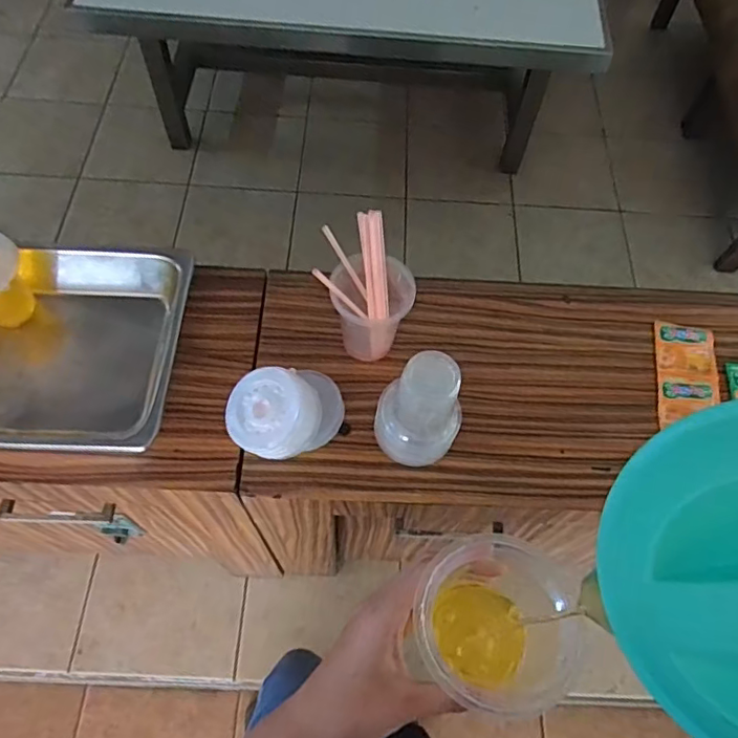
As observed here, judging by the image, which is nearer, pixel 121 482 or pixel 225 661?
pixel 121 482

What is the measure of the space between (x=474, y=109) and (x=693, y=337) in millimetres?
1196

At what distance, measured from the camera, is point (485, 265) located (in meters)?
1.46

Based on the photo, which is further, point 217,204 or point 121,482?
point 217,204

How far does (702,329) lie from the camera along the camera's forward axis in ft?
2.42

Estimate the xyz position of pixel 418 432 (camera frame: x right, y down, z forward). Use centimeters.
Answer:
(5.1, 6.4, 60.0)

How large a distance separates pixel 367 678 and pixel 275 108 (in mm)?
1672

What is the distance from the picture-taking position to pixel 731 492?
18.0cm

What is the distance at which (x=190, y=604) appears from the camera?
1119mm

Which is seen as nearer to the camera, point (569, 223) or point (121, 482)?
point (121, 482)

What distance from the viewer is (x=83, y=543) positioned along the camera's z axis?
1026 mm

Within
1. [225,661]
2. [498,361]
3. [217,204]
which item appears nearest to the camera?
[498,361]

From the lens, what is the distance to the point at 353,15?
65.69 inches

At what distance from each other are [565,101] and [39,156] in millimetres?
1543

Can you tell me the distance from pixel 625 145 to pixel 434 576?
67.24 inches

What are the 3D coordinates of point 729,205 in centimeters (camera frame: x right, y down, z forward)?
(92.7, -42.0, 152.1)

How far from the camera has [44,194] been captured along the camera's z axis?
4.978ft

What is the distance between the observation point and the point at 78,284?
2.329ft

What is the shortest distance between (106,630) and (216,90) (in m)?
1.41

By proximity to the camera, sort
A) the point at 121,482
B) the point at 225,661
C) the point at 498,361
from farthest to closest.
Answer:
the point at 225,661
the point at 498,361
the point at 121,482

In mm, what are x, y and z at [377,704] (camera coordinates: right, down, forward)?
(5, 176, 310)

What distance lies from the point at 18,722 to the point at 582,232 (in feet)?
5.46

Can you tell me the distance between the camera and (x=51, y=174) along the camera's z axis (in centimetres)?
156.4
